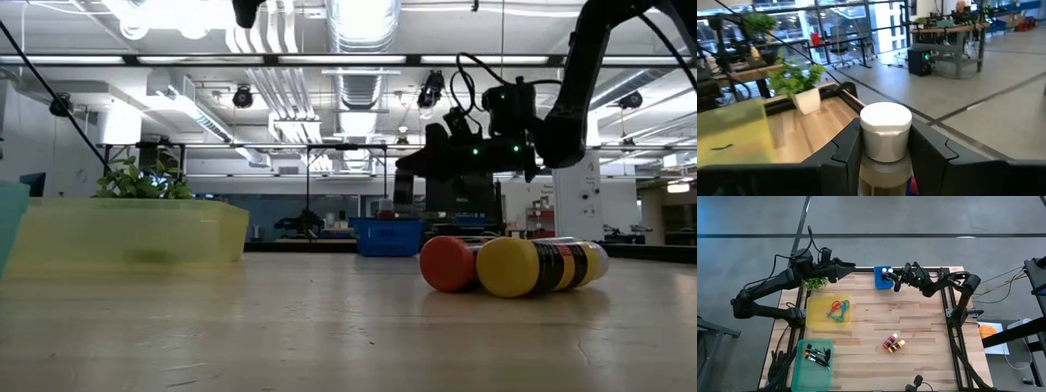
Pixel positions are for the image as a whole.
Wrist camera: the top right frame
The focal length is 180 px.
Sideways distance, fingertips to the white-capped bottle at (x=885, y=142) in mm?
3 millimetres to the left

